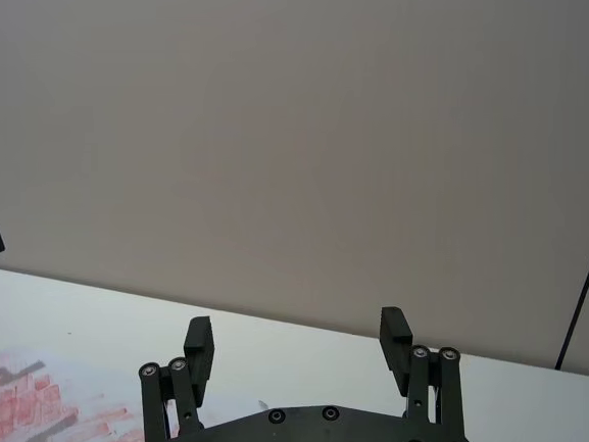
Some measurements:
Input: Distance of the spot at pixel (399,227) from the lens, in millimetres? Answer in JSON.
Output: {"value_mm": 358}
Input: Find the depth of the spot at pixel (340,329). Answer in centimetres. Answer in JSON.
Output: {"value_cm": 42.1}
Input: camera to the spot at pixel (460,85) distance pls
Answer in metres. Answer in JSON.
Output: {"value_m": 0.302}
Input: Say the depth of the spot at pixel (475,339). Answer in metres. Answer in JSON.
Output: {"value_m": 0.394}
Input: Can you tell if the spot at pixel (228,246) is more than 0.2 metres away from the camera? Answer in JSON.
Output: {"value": true}
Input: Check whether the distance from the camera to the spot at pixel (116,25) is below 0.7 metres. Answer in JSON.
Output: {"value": true}
